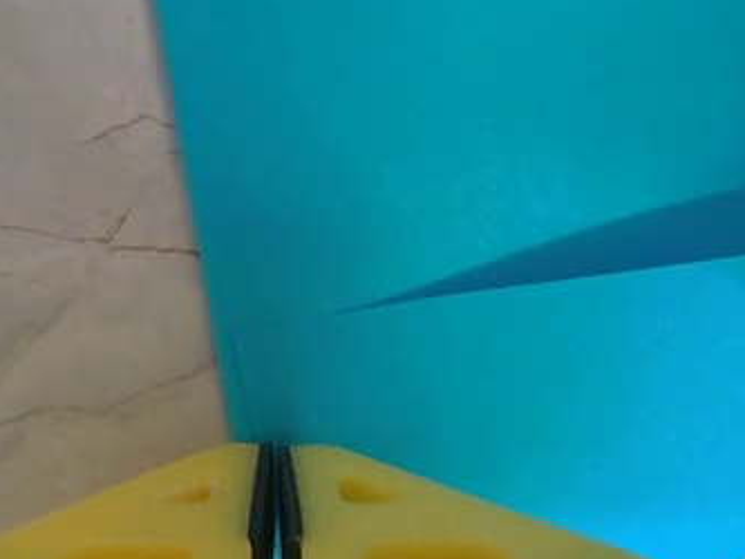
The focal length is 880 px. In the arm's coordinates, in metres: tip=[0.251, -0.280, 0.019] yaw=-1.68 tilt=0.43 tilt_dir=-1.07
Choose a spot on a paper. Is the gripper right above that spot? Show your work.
Paper: pixel (529, 21)
Where the gripper would land: (272, 482)
Gap right in the image ≈ 0.027 m
Gap up in the image ≈ 0.048 m
Image right, in the arm's axes = (cos(yaw), sin(yaw)) = (cos(-1.68), sin(-1.68)) = (-0.109, -0.994)
Image up, in the arm's axes = (-sin(yaw), cos(yaw)) = (0.994, -0.109)
Move = gap right × image right + gap up × image up = 0.027 × (-0.109, -0.994) + 0.048 × (0.994, -0.109) = (0.045, -0.032) m
New position = tip + move = (0.251, -0.280) + (0.045, -0.032) = (0.296, -0.312) m
Distance to move = √(0.045² + (-0.032)²) = 0.055 m
Lined up (within 0.02 m)? 0.055 ≥ 0.02, so no
